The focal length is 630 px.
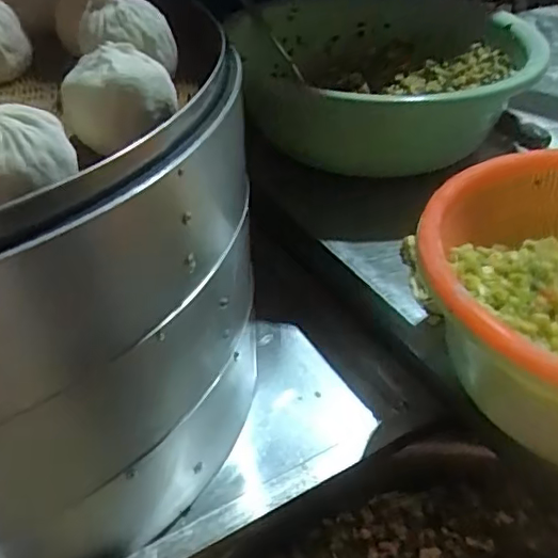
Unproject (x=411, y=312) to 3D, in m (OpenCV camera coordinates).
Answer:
(0.109, 0.027, 0.521)

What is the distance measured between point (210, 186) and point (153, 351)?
104mm

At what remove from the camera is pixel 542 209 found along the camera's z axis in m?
0.51

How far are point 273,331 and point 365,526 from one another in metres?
0.20

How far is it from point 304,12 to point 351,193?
28.5 centimetres

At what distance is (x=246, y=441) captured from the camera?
52.9 centimetres

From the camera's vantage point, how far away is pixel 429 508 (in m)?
0.53

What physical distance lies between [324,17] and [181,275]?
22.23 inches

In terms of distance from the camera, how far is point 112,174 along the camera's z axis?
1.024 ft

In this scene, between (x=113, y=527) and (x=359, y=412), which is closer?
(x=113, y=527)

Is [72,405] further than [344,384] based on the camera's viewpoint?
No

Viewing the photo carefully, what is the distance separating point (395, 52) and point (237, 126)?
467 millimetres

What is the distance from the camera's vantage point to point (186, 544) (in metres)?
0.43

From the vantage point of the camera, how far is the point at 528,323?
0.39 m

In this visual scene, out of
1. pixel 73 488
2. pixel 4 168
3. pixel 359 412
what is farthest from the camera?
pixel 359 412

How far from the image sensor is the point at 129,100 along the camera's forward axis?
14.31 inches

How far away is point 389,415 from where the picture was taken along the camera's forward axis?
52.3cm

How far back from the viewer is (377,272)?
563 mm

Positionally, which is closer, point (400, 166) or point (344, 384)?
point (344, 384)

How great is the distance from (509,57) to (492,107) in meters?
0.11

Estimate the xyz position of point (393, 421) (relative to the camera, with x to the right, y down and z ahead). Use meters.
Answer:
(0.092, 0.115, 0.510)

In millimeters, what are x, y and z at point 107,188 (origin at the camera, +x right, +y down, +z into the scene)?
(-84, -44, 311)

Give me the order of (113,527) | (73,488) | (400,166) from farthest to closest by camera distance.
(400,166), (113,527), (73,488)
